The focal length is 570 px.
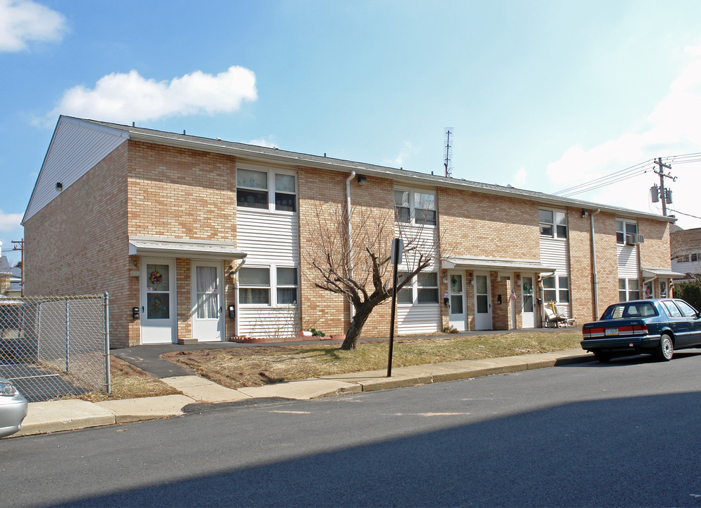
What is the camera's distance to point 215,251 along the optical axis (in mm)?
15430

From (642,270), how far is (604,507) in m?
28.3

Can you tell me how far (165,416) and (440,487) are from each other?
5.01 metres

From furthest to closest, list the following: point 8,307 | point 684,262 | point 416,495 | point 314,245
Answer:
point 684,262, point 314,245, point 8,307, point 416,495

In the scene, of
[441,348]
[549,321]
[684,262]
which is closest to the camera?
[441,348]

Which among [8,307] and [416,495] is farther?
[8,307]

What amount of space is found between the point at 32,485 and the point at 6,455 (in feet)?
5.06

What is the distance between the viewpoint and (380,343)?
15047 mm

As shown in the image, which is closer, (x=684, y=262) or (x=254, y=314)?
(x=254, y=314)

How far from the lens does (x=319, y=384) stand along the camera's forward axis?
10.6 m

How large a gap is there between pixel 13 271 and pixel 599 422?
7576 centimetres

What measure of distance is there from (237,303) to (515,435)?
1130 centimetres

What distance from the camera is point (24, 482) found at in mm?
5219

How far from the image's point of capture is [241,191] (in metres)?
17.0

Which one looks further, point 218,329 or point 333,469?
point 218,329

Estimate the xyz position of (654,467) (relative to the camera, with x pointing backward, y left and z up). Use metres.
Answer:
(-5.11, -2.71, -1.90)

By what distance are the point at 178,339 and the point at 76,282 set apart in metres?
5.60

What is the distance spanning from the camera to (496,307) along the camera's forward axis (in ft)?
73.8

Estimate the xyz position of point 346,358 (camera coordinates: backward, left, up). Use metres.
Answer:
(-12.65, 0.09, -2.30)

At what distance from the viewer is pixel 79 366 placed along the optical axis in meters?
11.6

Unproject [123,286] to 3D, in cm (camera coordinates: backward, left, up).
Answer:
(-1532, 608, -86)

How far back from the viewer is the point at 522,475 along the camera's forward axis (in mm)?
4984

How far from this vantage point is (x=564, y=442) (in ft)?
19.9
